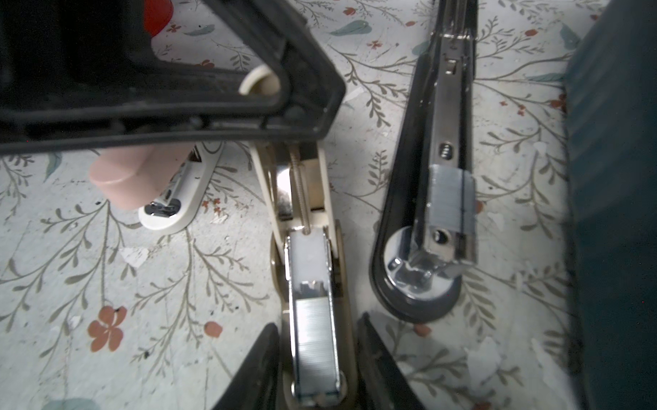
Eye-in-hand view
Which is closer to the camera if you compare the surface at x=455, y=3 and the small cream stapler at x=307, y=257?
The small cream stapler at x=307, y=257.
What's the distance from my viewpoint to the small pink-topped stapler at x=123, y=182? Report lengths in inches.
3.5 inches.
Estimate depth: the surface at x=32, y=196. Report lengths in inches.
5.4 inches.
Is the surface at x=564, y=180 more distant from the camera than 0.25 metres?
No.
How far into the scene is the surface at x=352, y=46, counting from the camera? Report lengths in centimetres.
18.2 centimetres.
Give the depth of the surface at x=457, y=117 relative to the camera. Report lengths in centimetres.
11.1 centimetres.
